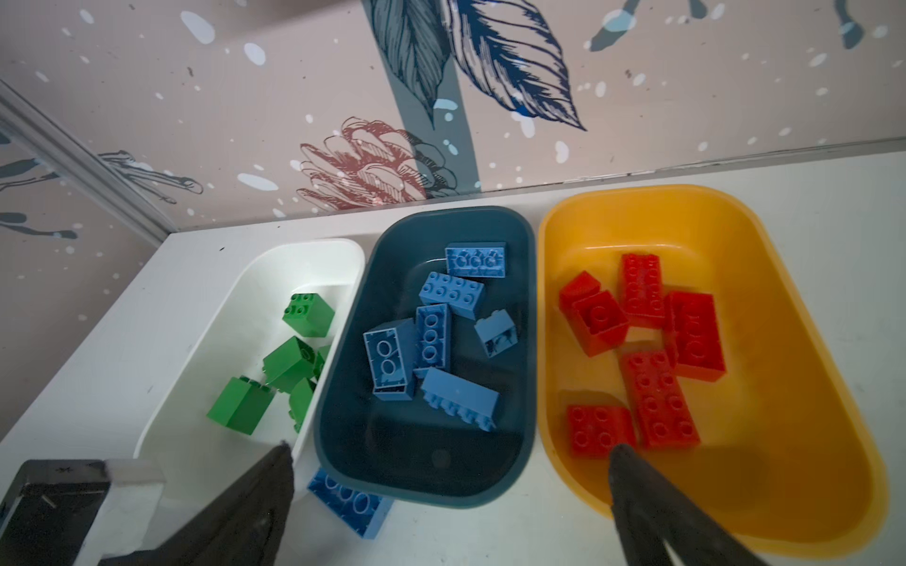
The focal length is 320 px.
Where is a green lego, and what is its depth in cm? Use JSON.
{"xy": [240, 405], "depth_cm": 30.5}
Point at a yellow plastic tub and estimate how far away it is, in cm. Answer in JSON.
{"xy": [784, 474], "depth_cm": 20.0}
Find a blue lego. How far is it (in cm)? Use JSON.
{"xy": [360, 508], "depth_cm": 24.1}
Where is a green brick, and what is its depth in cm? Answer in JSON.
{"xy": [290, 360], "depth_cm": 31.9}
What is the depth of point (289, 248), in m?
0.379
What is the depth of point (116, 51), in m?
0.399
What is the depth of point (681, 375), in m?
0.246
